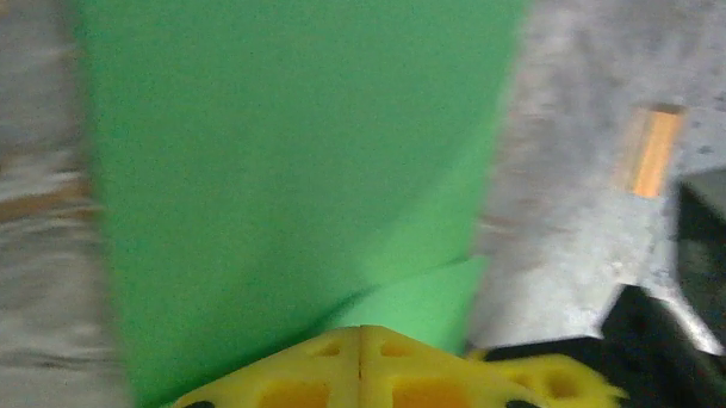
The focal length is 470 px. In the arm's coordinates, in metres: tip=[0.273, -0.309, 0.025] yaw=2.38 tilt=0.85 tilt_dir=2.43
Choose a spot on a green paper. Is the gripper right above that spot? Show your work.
Green paper: at (301, 50)
Where the gripper would land: (321, 330)
Error right in the image ≈ -0.003 m
Error up in the image ≈ 0.058 m
Image right, in the arm's axes = (cos(yaw), sin(yaw)) = (cos(2.38), sin(2.38)) = (-0.724, 0.690)
Image up, in the arm's axes = (-sin(yaw), cos(yaw)) = (-0.690, -0.724)
Move = error right × image right + error up × image up = -0.003 × (-0.724, 0.690) + 0.058 × (-0.690, -0.724) = (-0.038, -0.044) m
New position = tip + move = (0.273, -0.309) + (-0.038, -0.044) = (0.235, -0.353) m
Length of the move = √((-0.038)² + (-0.044)²) = 0.058 m
Lined up (within 0.02 m)? 0.058 ≥ 0.02, so no
